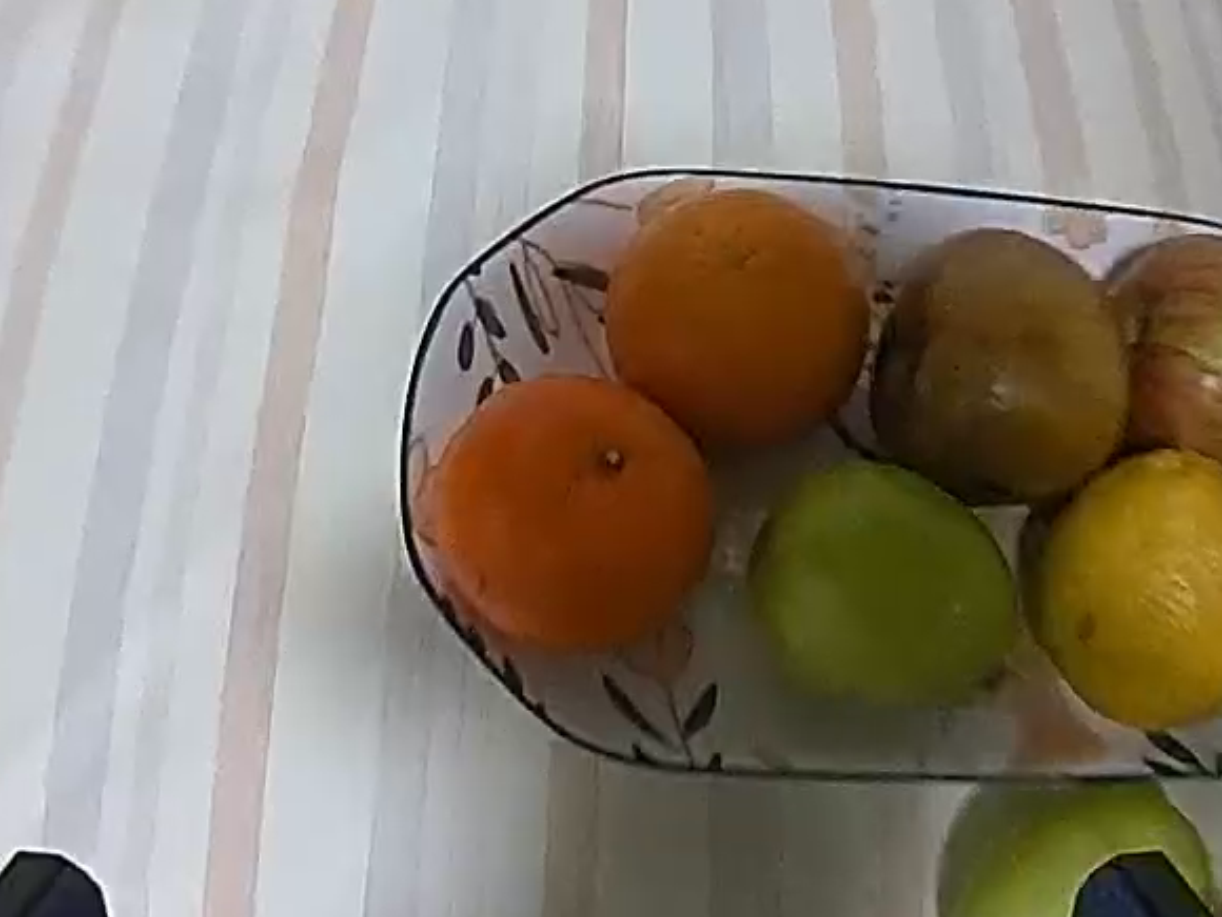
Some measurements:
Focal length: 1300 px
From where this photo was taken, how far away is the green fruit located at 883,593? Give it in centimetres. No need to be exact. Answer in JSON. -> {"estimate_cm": 27}
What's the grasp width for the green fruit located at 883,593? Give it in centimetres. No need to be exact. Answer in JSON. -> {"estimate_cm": 6}
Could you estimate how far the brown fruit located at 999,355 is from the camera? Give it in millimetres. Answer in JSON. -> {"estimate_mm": 278}
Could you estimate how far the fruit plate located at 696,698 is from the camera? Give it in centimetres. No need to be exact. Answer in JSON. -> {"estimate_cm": 30}
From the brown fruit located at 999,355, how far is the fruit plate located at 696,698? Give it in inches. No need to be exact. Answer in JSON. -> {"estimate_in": 4}
